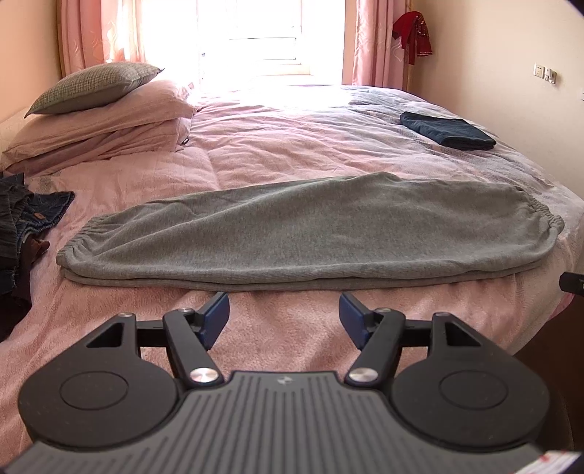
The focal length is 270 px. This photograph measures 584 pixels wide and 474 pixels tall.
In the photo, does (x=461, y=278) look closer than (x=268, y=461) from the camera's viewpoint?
No

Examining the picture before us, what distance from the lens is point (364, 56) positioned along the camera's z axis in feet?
5.76

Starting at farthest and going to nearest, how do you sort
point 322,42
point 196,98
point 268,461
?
1. point 322,42
2. point 196,98
3. point 268,461

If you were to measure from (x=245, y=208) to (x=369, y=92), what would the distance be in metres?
1.26

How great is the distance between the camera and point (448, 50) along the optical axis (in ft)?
5.09

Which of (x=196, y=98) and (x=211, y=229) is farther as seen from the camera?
(x=196, y=98)

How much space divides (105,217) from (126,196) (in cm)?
11.5

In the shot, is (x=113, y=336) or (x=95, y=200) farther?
(x=95, y=200)

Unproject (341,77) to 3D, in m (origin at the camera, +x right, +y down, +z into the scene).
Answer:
(0.469, -1.314, 1.973)

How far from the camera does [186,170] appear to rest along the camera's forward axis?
0.60 metres

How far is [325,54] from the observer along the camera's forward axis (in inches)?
82.37

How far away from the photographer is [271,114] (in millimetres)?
942

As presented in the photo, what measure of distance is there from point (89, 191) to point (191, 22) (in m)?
1.50

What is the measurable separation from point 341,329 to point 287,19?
2.93 m

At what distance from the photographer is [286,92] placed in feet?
4.09

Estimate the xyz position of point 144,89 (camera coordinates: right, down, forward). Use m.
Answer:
(-0.443, -0.458, 0.690)

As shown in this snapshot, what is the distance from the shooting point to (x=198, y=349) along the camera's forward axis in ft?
0.24

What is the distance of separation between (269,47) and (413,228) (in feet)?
8.92

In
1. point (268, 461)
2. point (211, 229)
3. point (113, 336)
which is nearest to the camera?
point (268, 461)

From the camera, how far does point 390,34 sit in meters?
1.66

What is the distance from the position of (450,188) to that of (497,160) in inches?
19.45

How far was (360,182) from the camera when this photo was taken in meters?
0.44

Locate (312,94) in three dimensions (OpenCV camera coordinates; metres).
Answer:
(0.138, -0.698, 1.228)
